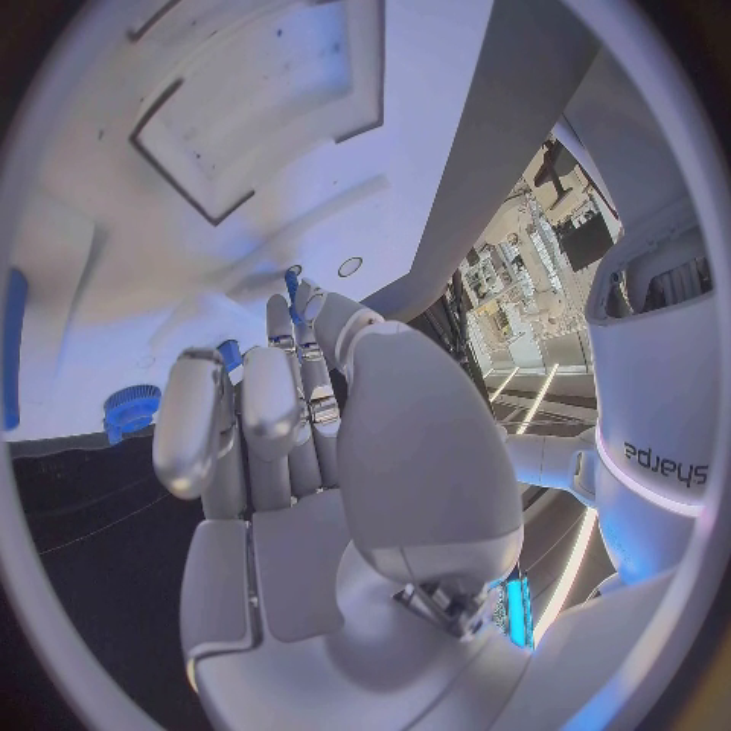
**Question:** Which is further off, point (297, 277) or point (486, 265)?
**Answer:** point (486, 265)

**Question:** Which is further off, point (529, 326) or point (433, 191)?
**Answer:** point (529, 326)

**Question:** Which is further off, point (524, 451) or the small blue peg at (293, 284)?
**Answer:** point (524, 451)

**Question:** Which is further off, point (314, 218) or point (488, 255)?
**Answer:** point (488, 255)

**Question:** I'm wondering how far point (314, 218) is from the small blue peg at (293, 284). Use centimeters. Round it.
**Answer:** 4 centimetres

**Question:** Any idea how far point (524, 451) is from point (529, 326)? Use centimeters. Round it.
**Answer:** 345 centimetres

